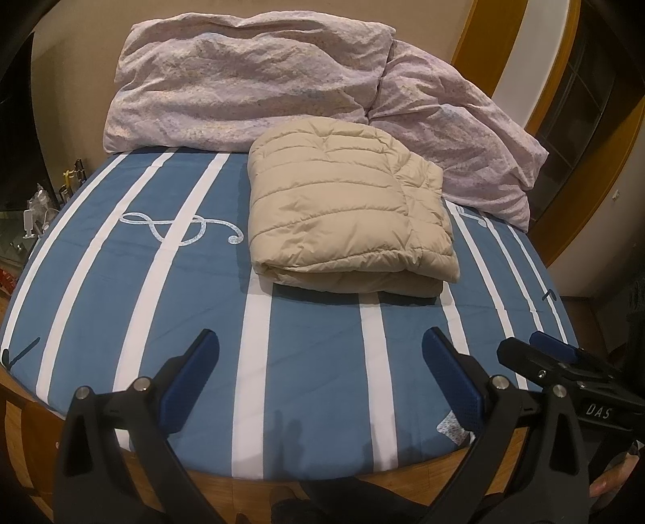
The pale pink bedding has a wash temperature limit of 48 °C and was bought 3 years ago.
[request] Say the depth of the bed at pixel column 314, row 362. Roughly is fine.
[reply] From where the picture was taken, the bed at pixel column 314, row 362 is about 24 centimetres away.
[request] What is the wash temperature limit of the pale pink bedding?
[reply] The wash temperature limit is 48 °C.
[request] Depth of the folded jacket at pixel column 346, row 217 from the viewer? Roughly is fine.
[reply] The camera depth at the folded jacket at pixel column 346, row 217 is 25 centimetres.
[request] What's the depth of the spot at column 227, row 170 in this frame? Roughly is fine.
[reply] The distance between the camera and the spot at column 227, row 170 comes out to 41 centimetres.
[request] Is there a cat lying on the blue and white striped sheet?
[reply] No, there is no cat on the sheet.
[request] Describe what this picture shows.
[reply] A folded beige quilted item lies on a blue and white striped surface, with crumpled pale pink bedding behind it and two dark gripper jaws in the foreground.
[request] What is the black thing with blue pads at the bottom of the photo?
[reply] It is a gripper with two jaws.
[request] Which one is closer up, the spot at column 243, row 289 or the spot at column 312, row 364?
[reply] Of the spot at column 243, row 289 and the spot at column 312, row 364, the lower depth value goes to the spot at column 312, row 364.
